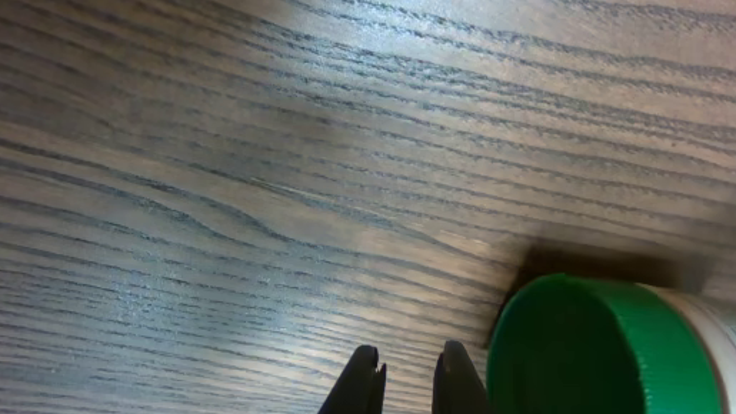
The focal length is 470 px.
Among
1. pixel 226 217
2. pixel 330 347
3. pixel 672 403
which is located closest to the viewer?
pixel 672 403

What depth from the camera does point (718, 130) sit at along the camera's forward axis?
14.4cm

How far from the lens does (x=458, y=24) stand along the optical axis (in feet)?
0.383

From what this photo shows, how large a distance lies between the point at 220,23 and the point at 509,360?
0.419 feet

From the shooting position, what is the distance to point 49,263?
124mm

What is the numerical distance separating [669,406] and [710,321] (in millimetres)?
33

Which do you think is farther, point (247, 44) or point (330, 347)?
point (330, 347)

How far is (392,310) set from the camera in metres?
0.151

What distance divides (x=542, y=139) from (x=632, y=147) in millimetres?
32

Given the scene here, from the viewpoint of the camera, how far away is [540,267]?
0.508 ft

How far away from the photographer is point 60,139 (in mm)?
112

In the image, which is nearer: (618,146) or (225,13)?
(225,13)

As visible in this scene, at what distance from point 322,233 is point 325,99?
0.039 metres

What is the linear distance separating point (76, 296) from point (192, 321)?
0.102ft

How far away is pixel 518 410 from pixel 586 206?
6.8 cm

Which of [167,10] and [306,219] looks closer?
[167,10]

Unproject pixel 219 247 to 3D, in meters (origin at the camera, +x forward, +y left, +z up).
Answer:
(0.131, 0.041, -0.011)

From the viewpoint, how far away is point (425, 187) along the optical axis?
0.134m

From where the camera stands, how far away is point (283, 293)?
14.1 centimetres

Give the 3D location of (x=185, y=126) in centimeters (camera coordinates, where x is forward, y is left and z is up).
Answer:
(11.6, 4.5, 2.0)

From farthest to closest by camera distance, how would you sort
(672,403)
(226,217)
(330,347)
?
(330,347) → (226,217) → (672,403)

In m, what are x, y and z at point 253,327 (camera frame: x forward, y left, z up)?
(0.144, 0.035, -0.037)

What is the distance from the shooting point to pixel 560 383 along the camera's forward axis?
12.5 cm
